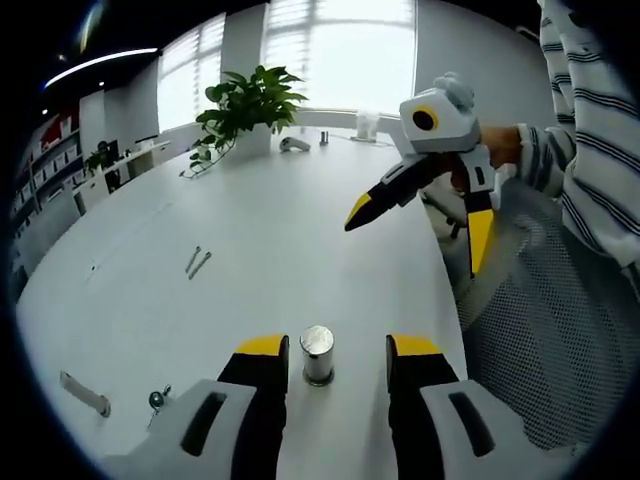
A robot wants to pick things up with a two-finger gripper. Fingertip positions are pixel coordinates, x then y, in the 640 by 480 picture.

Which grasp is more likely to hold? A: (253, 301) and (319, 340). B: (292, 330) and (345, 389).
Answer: B

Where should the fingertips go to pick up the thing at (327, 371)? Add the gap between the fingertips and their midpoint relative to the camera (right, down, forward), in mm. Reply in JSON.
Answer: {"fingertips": [[287, 358], [346, 358]], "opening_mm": 41, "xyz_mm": [-12, 79, 131]}

